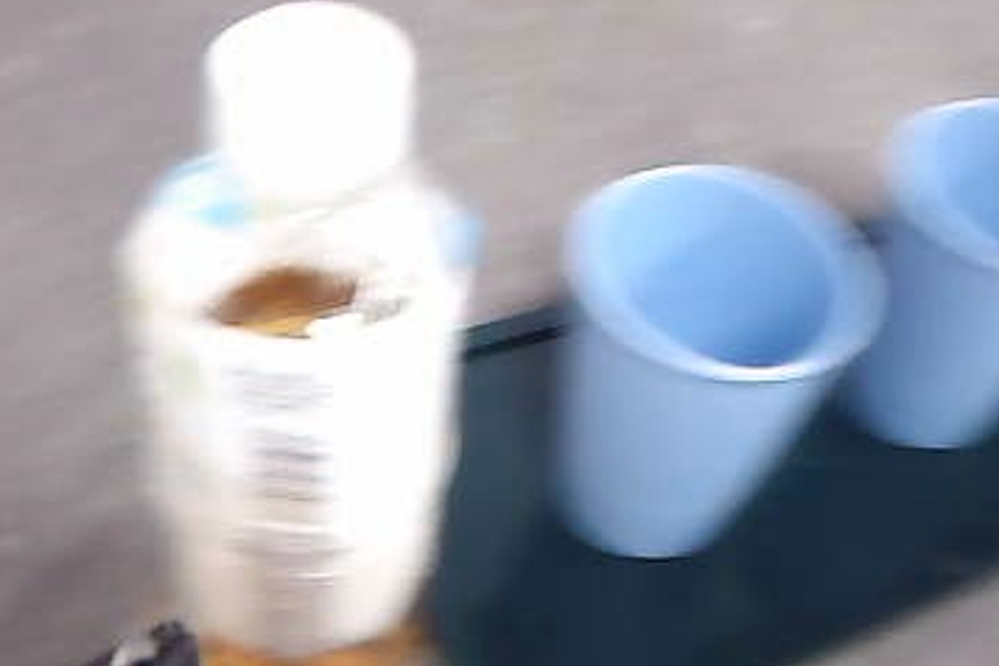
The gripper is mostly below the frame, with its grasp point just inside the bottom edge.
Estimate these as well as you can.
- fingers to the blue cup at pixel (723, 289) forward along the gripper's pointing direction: 0.278 m
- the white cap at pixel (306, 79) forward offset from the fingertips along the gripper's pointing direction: 0.118 m
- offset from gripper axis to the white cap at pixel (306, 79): left: 0.064 m / up: 0.037 m
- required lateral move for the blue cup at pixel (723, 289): right
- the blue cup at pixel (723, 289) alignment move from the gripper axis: right: 0.017 m / down: 0.053 m
